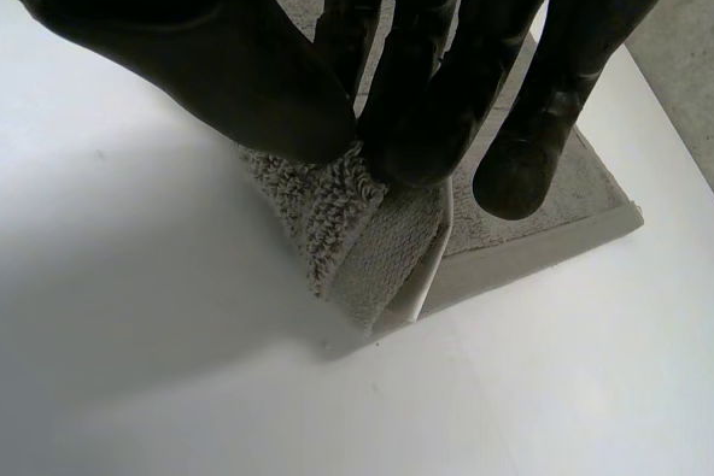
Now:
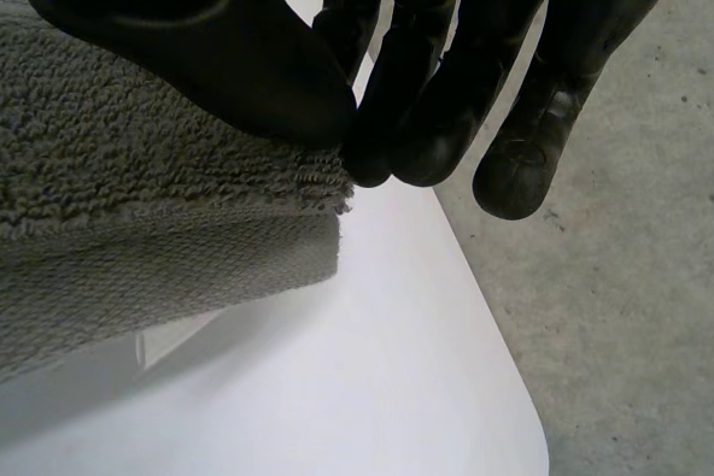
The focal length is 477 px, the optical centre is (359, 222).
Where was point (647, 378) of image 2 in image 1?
out of view
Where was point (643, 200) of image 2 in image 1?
out of view
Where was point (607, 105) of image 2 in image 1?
out of view
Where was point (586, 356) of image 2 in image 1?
out of view
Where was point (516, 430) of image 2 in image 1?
out of view
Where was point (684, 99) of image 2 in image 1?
out of view
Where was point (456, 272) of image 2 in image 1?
out of view
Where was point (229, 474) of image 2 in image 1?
[666, 470]
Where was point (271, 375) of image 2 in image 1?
[670, 408]
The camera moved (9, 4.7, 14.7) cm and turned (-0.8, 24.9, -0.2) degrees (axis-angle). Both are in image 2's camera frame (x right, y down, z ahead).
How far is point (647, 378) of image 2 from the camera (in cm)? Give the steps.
Match in image 1: out of view, so can't triangulate
Depth ≈ 49.8 cm
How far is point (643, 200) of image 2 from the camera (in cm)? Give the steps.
Match in image 1: out of view, so can't triangulate
Depth ≈ 47.7 cm
